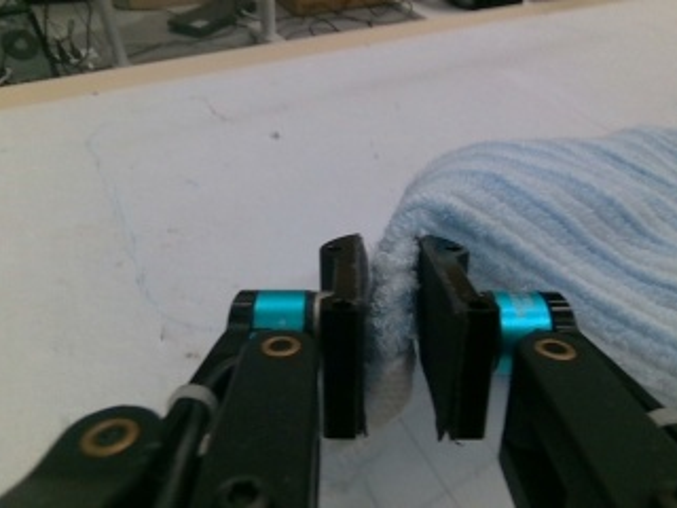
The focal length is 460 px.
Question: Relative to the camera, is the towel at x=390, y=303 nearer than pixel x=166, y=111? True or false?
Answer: true

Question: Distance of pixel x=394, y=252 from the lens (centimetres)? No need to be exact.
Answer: 12 centimetres.

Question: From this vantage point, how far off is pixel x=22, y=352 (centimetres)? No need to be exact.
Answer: 16 centimetres, roughly.

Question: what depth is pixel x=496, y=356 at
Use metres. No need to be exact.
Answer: That's 0.08 metres.

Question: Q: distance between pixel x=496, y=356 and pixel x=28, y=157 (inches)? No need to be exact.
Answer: That's roughly 10 inches.

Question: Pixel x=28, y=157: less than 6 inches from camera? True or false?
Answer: false

